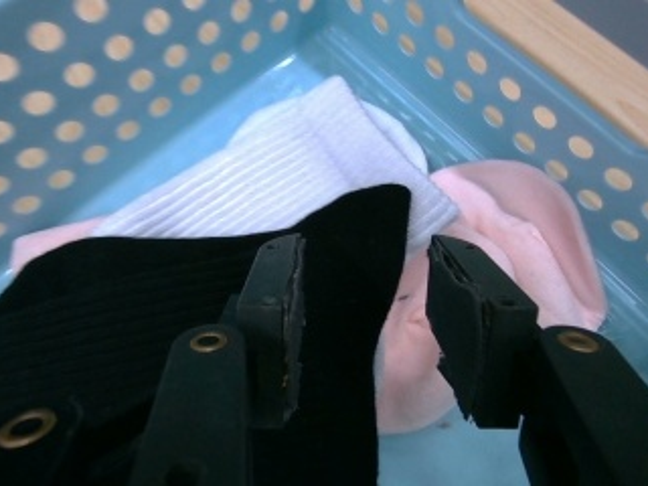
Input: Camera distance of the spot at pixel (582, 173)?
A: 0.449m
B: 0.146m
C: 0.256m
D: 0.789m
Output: B
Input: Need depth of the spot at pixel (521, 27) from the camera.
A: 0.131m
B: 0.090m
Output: A
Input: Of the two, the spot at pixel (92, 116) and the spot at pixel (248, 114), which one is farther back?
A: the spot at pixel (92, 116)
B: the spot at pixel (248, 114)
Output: B
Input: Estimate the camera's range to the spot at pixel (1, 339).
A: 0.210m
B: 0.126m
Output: B
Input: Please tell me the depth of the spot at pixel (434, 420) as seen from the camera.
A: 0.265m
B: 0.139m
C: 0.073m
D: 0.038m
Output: B
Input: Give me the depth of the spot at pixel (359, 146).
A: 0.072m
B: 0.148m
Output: B
